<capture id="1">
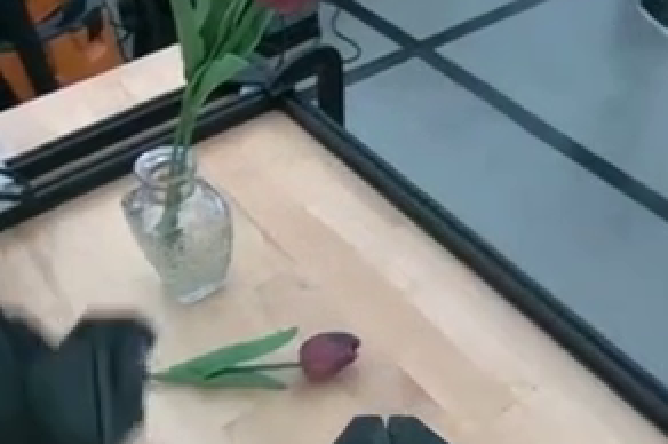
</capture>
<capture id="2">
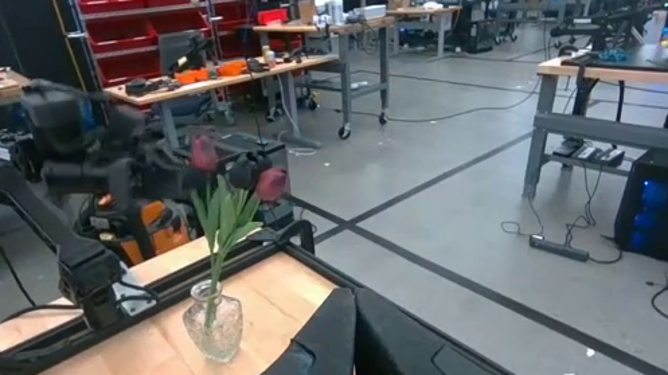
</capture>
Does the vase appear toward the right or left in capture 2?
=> Left
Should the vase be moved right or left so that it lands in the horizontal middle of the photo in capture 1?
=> Right
